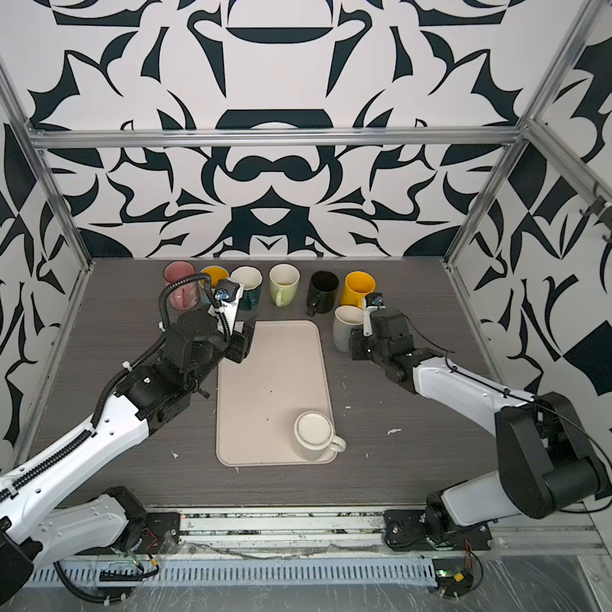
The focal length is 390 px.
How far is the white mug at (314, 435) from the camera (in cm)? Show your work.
Edge pixels: (296, 447), (333, 423)
Physical size: about 9.3 cm
Size in the image = sqrt((333 - 296)^2 + (447 - 423)^2) = 44 px
Depth = focal length * physical size / size in the image = 390 * 9.3 / 44 = 82.4 cm
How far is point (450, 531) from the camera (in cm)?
65.8
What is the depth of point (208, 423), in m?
0.907
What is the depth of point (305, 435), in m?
0.801
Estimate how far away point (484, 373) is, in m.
0.997
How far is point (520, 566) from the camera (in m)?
0.718
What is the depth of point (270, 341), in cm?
104.9
